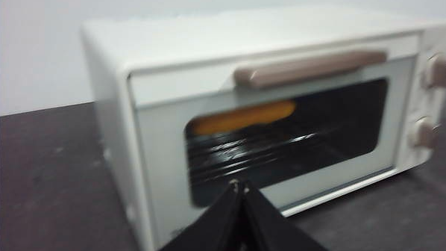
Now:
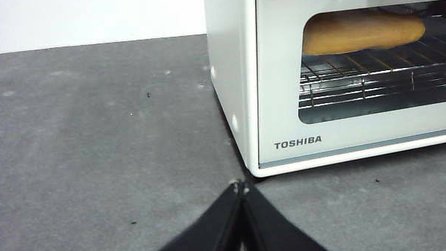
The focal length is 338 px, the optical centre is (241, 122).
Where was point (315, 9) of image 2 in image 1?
[191, 115]
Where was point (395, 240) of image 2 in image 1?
out of view
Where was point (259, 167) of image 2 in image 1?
out of view
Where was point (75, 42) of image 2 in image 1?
out of view
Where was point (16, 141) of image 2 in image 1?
out of view
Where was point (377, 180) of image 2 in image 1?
hidden
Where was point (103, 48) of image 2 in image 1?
out of view
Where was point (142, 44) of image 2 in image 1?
[30, 117]
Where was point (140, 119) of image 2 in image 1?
[28, 212]
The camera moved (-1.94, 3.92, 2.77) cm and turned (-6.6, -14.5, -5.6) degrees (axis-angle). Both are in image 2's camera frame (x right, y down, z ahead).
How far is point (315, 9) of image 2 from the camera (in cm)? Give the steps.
Same point in image 1: (191, 115)
Lens distortion: small
With the camera's turn undone = (191, 115) rotated by (6.6, 14.5, 5.6) degrees = (280, 75)
Parallax in y = 75 - 9 = 66 px
Pixels from centre = 75 - 122 = -47 px
Depth = (focal length × move down - pixels from centre × move ahead) / parallax = (338 × 3.92 - (-47) × 2.77) / 66 = (1324.96 - (-130.19)) / 66 = 1455.15 / 66 = 22.0 cm
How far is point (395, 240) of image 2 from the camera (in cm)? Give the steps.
Same point in image 1: out of view, so can't triangulate
Depth ≈ 25.8 cm
